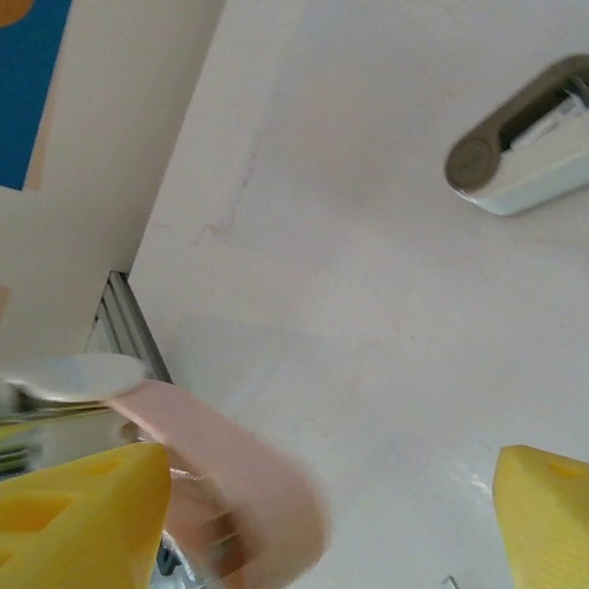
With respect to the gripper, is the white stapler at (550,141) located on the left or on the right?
For the white stapler at (550,141), it's right.
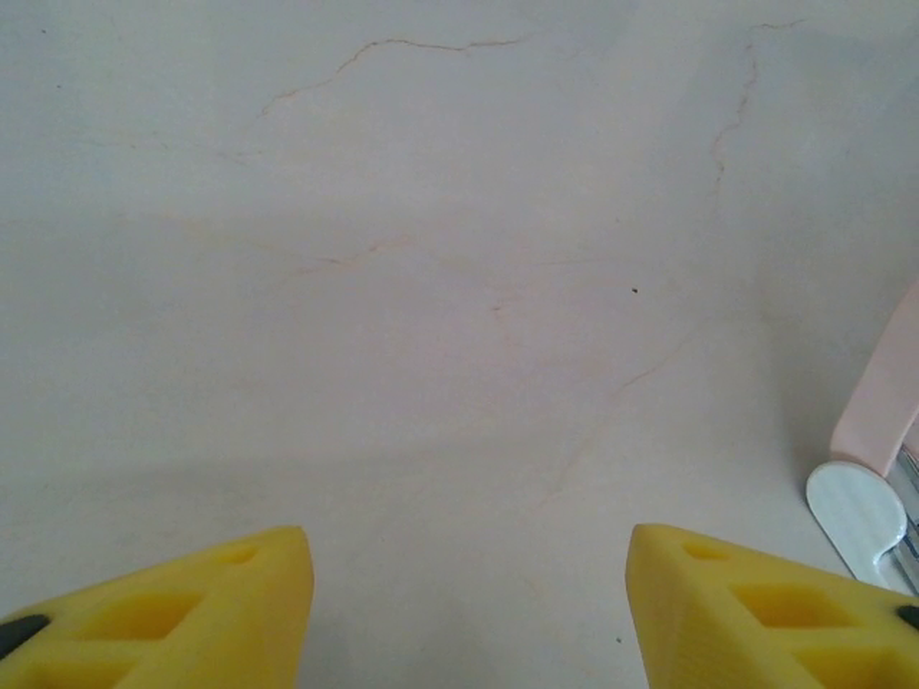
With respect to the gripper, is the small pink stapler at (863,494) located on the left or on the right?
For the small pink stapler at (863,494), it's right.
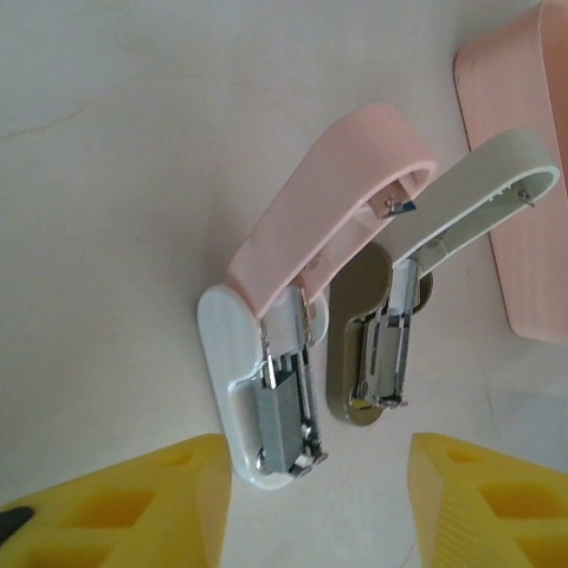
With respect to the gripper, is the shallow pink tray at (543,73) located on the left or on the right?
For the shallow pink tray at (543,73), it's right.
